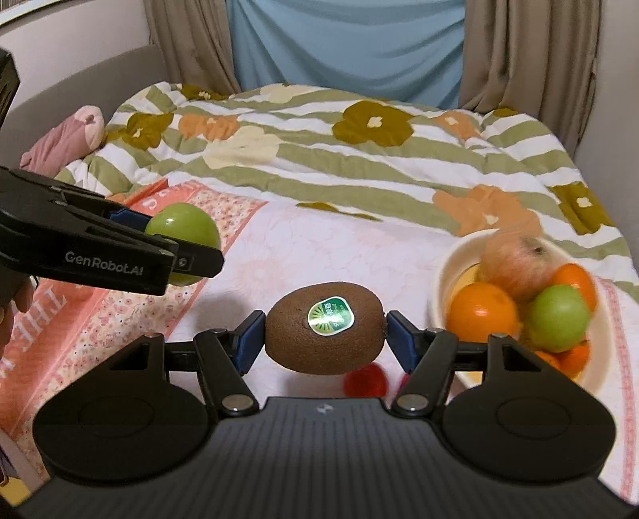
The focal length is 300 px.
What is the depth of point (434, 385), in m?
0.064
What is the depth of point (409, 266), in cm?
28.0
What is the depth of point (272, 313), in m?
0.133
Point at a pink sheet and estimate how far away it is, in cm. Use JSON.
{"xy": [288, 248], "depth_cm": 30.4}
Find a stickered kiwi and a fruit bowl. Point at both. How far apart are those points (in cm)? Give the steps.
Stickered kiwi: at (324, 327), depth ≈ 12.1 cm
Fruit bowl: at (451, 258), depth ≈ 24.5 cm
Gap across the image ≈ 11.5 cm
Depth gap = 24.5 - 12.1 = 12.4 cm
Straight-line distance = √(gap across the image² + depth gap²) = √(11.5² + 12.4²) = 16.9 cm
